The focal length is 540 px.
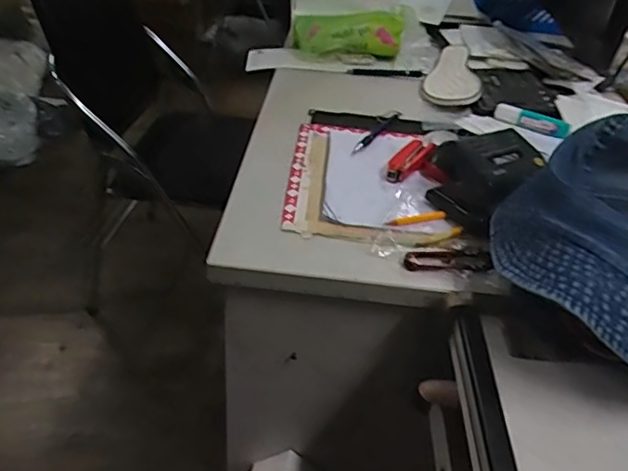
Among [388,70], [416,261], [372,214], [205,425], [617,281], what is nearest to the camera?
[617,281]

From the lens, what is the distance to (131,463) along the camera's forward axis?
1.085 m

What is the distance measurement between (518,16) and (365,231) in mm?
900

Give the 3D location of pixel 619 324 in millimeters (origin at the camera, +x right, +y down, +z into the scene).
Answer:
(211, 61, 375)

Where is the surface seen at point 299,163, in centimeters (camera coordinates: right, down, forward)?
(-1.8, -8.9, 67.3)

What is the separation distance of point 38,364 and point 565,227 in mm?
1142

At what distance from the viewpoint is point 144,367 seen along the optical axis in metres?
1.232

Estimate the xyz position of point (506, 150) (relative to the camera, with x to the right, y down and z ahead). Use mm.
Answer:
(212, -93, 598)

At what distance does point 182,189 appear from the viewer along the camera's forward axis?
4.712 feet

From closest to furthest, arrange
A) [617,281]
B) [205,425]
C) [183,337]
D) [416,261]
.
[617,281], [416,261], [205,425], [183,337]

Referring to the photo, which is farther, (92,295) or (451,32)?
(92,295)

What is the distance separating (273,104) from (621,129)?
0.487 meters

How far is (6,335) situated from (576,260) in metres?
1.236

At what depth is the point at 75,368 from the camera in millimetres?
1239

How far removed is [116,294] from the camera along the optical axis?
1400mm

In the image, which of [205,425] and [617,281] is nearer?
[617,281]

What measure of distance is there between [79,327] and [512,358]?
3.788ft

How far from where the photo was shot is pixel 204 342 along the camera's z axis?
1181 mm

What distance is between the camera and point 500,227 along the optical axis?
51.3cm

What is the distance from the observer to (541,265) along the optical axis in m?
0.424

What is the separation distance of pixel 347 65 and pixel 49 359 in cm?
87.6

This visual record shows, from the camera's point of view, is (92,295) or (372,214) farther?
(92,295)

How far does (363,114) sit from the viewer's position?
2.671 feet
